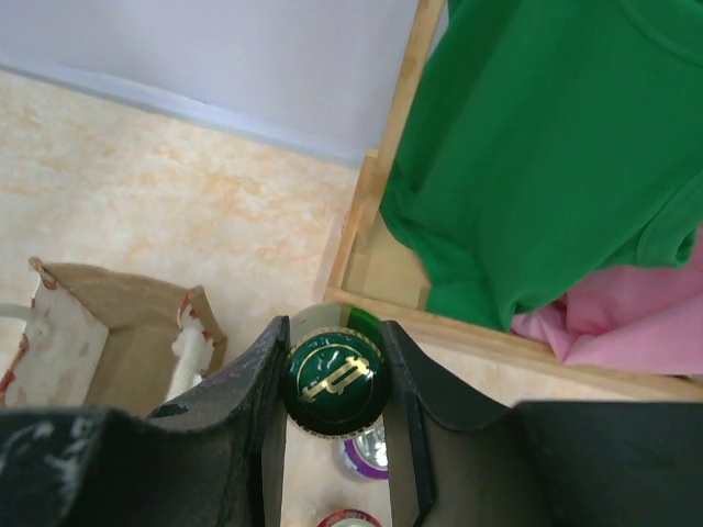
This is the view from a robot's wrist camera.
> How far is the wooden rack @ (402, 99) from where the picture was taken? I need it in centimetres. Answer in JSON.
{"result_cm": 35}
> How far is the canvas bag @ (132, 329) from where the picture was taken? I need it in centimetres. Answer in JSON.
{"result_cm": 47}
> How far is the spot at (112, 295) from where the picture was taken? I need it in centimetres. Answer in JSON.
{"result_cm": 38}
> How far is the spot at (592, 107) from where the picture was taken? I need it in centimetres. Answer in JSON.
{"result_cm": 28}
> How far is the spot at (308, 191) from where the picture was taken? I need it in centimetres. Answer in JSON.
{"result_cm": 60}
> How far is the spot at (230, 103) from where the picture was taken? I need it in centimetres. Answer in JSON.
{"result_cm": 64}
